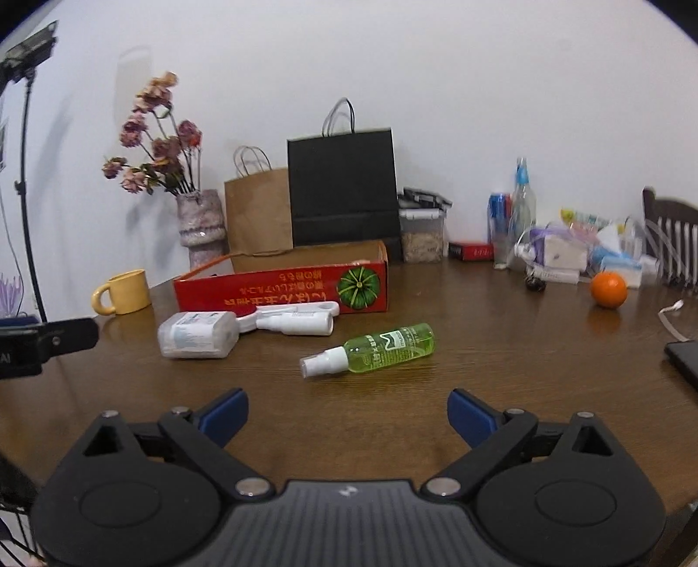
Q1. Which object has the greater depth, the yellow mug at pixel [129, 294] or the green bottle at pixel [376, 351]?
A1. That's the yellow mug.

Q2. Between the yellow mug at pixel [129, 294] and the green bottle at pixel [376, 351], how far is it? Measure in cm. No need to be exact.
A2. About 56cm apart.

Q3. gripper aperture needed for the green bottle at pixel [376, 351]? Measure in cm. No need to be exact.
A3. That'd be about 3cm.

Q4. For the log: distance between the black bag at pixel [343, 189] and the orange at pixel [609, 290]? Measure in cm. No need to be exact.
A4. ~59cm

Q5. Tell me: the orange at pixel [609, 290] or the vase at pixel [200, 211], which is nearer the camera?
A5. The orange, by the look of it.

